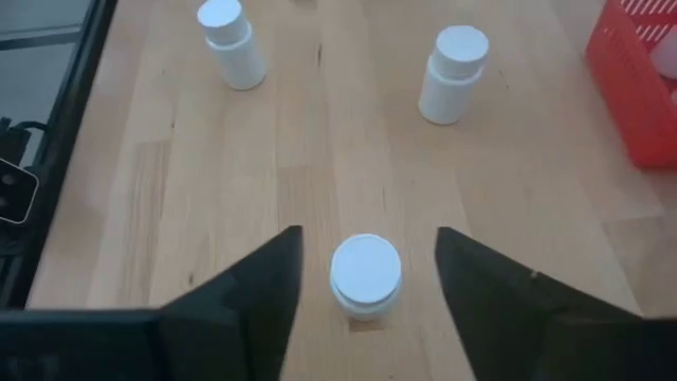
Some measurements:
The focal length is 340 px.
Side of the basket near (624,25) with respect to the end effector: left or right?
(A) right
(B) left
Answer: (A) right
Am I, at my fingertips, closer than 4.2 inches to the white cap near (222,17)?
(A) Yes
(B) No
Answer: (B) No
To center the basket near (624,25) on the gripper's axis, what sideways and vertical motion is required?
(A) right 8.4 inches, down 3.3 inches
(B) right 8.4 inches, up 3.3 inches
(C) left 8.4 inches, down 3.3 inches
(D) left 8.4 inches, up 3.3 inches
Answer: (B) right 8.4 inches, up 3.3 inches
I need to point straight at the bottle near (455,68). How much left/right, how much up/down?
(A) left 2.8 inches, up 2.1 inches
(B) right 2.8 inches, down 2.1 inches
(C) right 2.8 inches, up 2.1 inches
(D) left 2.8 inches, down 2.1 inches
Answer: (C) right 2.8 inches, up 2.1 inches
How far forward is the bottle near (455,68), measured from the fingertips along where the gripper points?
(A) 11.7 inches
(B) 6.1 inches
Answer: (B) 6.1 inches
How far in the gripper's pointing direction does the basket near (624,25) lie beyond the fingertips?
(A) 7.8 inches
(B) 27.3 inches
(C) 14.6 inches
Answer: (A) 7.8 inches
